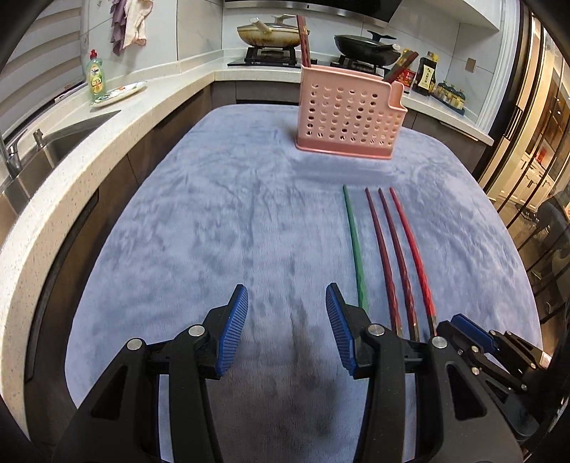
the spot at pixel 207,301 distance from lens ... 18.3 centimetres
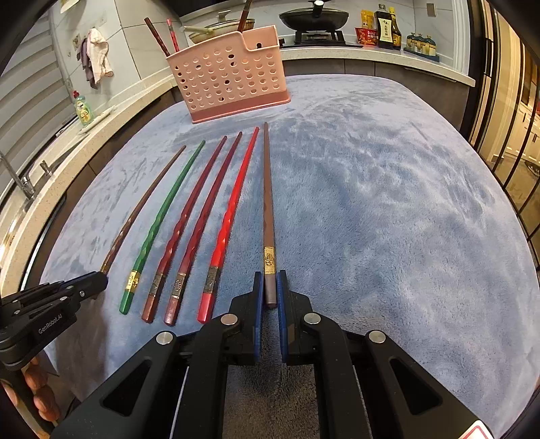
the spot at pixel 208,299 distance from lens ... 12.5 centimetres
